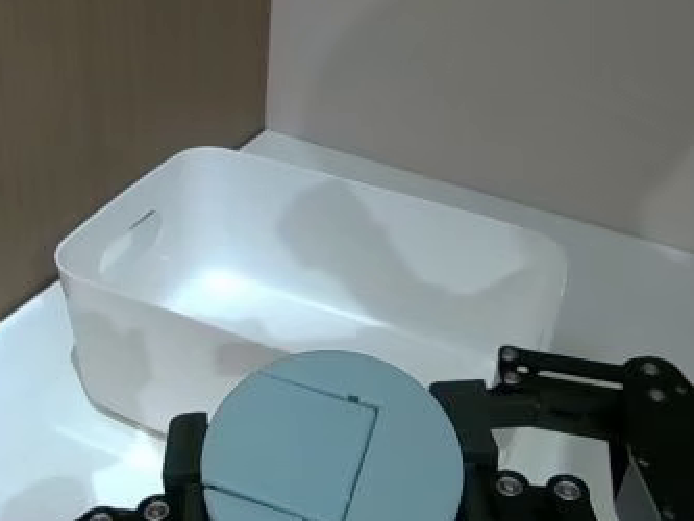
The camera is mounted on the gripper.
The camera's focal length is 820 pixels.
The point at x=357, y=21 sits 82 cm from the camera.
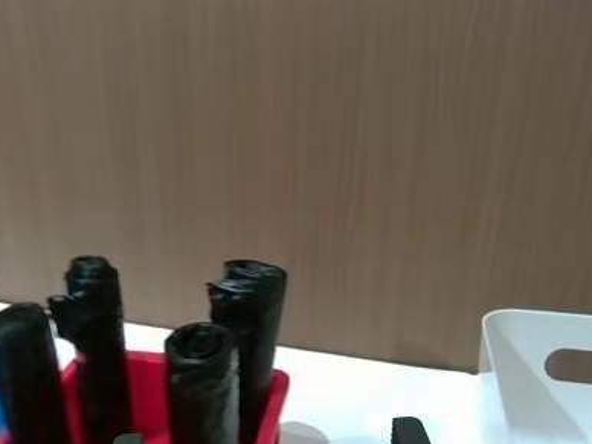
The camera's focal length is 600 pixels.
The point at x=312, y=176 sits 58 cm from the camera.
